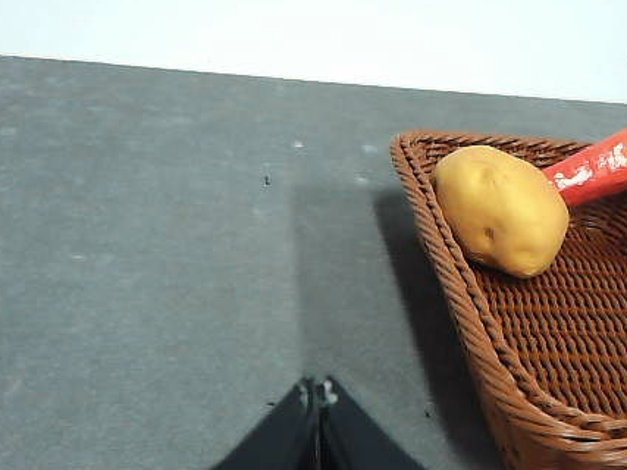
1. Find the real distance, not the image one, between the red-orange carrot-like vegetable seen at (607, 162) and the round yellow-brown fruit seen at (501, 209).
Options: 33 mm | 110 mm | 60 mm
110 mm
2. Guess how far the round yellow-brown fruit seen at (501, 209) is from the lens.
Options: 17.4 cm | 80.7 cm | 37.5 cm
37.5 cm
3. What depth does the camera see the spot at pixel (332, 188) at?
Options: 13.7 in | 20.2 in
20.2 in
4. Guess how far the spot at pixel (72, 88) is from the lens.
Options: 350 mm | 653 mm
653 mm
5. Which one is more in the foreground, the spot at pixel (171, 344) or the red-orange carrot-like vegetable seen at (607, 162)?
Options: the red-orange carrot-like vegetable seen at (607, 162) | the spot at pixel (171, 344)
the spot at pixel (171, 344)
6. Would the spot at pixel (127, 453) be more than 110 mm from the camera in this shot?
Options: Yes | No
Yes
